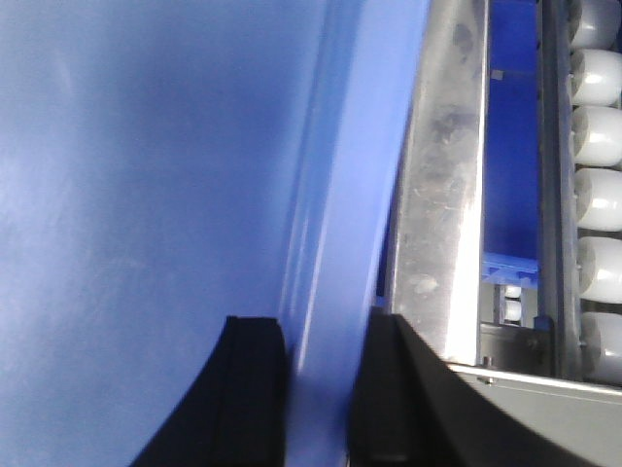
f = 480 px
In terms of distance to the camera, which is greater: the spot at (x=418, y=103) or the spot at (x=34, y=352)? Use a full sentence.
In terms of distance to the camera, between the spot at (x=418, y=103) and the spot at (x=34, y=352) the larger belongs to the spot at (x=418, y=103).
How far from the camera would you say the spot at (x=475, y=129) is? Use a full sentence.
The estimated depth of the spot at (x=475, y=129) from the camera is 22.7 cm.
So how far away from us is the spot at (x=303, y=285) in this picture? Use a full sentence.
In camera coordinates, the spot at (x=303, y=285) has a depth of 10.4 cm.
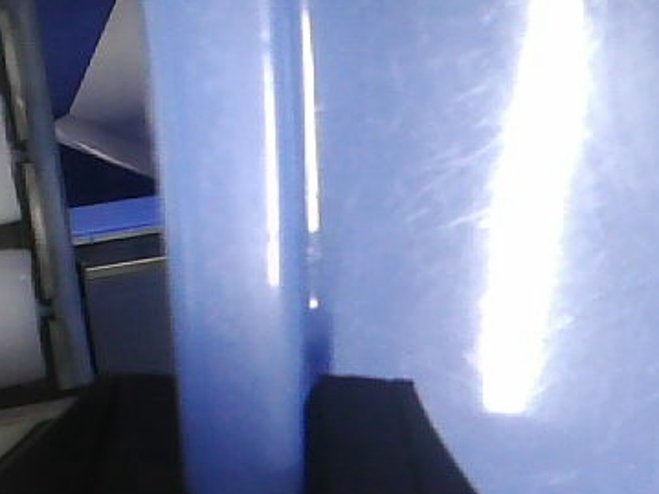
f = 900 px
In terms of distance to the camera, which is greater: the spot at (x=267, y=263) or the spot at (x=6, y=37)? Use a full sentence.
In terms of distance to the camera, between the spot at (x=267, y=263) and the spot at (x=6, y=37) the larger belongs to the spot at (x=6, y=37).
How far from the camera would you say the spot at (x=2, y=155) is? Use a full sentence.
The estimated depth of the spot at (x=2, y=155) from the camera is 20.7 cm.
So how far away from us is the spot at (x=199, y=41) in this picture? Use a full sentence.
In camera coordinates, the spot at (x=199, y=41) has a depth of 8.8 cm.
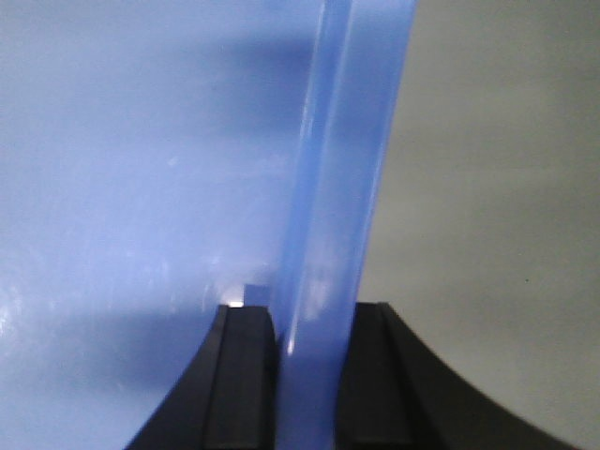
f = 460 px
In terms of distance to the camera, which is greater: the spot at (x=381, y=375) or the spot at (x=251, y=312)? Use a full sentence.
In terms of distance to the camera, between the spot at (x=381, y=375) and the spot at (x=251, y=312) the larger belongs to the spot at (x=251, y=312).
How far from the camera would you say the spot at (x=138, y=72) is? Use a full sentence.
The estimated depth of the spot at (x=138, y=72) from the camera is 14.0 cm.
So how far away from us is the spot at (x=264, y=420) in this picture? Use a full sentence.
In camera coordinates, the spot at (x=264, y=420) has a depth of 7.3 cm.
